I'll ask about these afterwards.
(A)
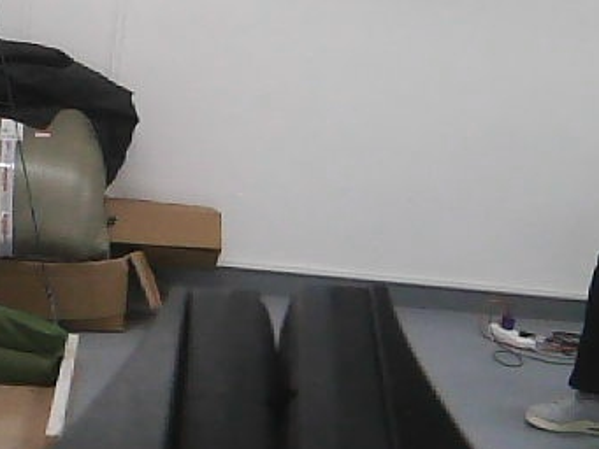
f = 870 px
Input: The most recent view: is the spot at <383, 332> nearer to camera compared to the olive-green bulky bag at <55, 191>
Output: yes
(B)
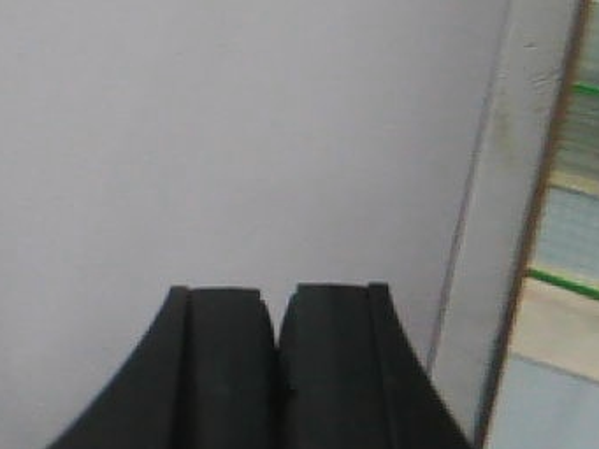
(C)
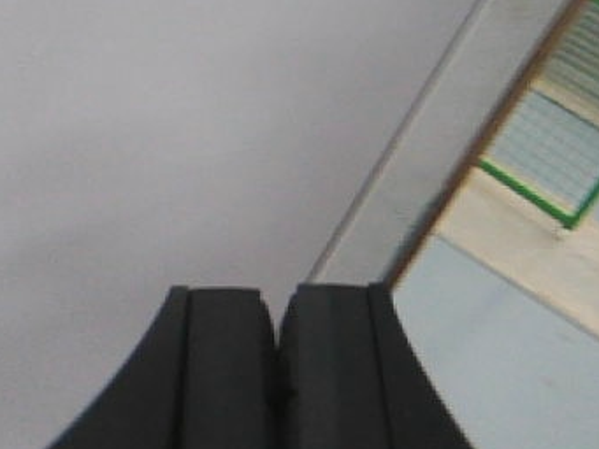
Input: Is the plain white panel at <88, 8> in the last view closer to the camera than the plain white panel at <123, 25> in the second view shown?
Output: yes
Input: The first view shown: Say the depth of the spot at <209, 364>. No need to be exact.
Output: around 0.1 metres
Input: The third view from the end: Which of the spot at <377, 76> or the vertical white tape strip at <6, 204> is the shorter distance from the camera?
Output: the vertical white tape strip at <6, 204>
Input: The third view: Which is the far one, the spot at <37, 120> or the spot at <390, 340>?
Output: the spot at <37, 120>
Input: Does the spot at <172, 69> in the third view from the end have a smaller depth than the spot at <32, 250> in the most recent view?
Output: no
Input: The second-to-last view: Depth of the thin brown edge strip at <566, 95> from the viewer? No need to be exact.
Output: around 0.5 metres
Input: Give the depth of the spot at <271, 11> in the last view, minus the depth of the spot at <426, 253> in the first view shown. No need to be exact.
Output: -3.5 metres
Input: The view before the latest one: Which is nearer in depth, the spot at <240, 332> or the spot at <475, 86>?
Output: the spot at <240, 332>
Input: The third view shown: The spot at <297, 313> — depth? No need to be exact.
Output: around 0.1 metres
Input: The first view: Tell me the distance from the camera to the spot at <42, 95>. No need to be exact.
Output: around 3.1 metres
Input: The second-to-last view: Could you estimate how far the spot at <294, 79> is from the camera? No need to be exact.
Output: around 0.5 metres
